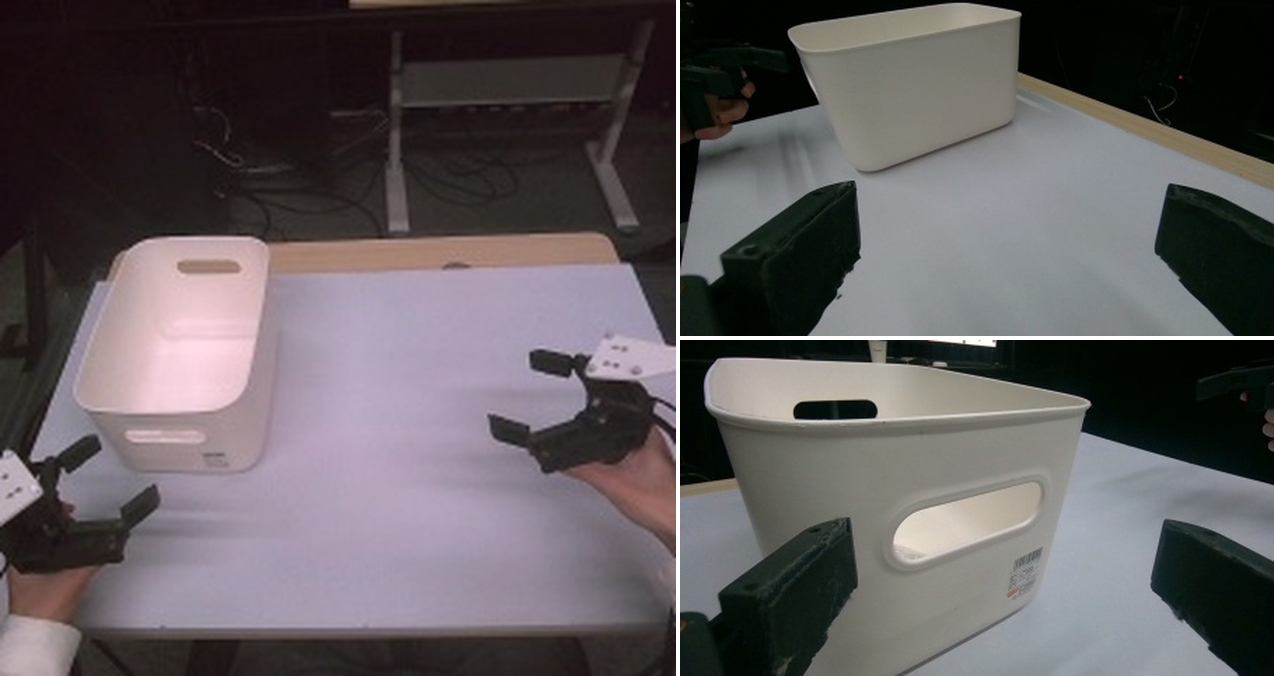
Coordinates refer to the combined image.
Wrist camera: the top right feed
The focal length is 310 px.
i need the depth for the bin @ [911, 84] 12.9 inches
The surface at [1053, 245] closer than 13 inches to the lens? yes
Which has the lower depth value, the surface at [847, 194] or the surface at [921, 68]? the surface at [847, 194]
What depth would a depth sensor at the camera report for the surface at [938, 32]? 12.4 inches
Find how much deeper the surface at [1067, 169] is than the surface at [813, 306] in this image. 11.2 inches
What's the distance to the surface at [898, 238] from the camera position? 11.3 inches
